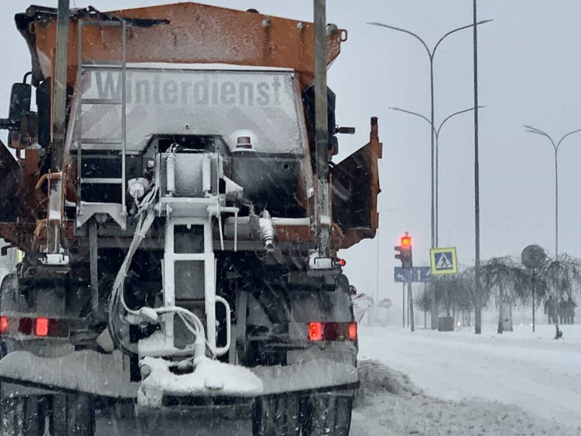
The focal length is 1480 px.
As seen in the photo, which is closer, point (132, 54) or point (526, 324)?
point (132, 54)

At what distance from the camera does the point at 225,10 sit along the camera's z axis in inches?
485

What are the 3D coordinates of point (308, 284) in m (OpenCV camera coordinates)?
(0.14, 0.49, 11.07)

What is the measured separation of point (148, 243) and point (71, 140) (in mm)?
1207

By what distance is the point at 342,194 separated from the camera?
1221cm

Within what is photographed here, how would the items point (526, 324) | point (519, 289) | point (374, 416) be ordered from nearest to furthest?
point (374, 416) → point (519, 289) → point (526, 324)

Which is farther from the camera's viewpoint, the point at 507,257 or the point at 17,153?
the point at 507,257

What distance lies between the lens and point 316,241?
1102 centimetres

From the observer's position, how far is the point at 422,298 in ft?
249

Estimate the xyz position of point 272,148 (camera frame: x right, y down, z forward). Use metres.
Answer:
(-0.14, -0.54, 11.56)

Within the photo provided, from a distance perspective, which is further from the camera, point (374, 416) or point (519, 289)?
point (519, 289)

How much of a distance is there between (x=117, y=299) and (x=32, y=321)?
772 millimetres

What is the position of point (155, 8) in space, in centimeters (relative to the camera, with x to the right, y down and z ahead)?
(-110, -170, 1221)

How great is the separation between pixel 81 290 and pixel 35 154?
1.47 metres

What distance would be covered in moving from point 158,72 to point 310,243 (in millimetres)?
1956

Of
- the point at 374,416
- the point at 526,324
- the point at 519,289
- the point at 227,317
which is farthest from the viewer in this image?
the point at 526,324

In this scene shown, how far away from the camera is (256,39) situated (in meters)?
12.2

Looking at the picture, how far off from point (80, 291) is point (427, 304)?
63356 mm

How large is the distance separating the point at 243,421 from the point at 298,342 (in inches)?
125

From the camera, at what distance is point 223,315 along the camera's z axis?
10.7 meters

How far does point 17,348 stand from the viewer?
1100 cm

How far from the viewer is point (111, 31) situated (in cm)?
1198

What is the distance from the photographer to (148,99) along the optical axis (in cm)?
1161
